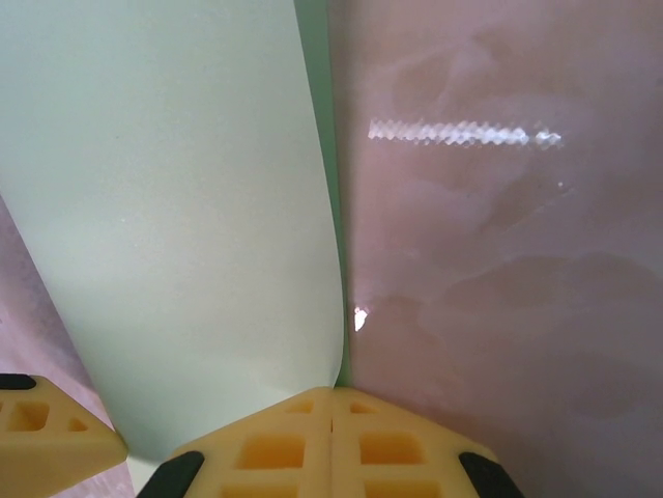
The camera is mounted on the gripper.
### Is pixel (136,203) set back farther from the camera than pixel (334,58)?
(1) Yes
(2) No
(1) Yes

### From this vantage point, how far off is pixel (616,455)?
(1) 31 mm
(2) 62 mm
(2) 62 mm

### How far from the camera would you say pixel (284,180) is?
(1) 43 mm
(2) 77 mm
(2) 77 mm

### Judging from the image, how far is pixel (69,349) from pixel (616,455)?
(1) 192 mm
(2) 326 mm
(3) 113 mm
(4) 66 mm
(1) 192 mm

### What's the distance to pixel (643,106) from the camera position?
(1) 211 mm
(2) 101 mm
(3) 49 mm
(3) 49 mm

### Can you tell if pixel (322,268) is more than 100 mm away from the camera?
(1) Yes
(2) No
(2) No

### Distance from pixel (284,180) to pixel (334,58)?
23 mm

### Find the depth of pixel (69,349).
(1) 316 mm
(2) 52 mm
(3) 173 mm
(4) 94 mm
(3) 173 mm

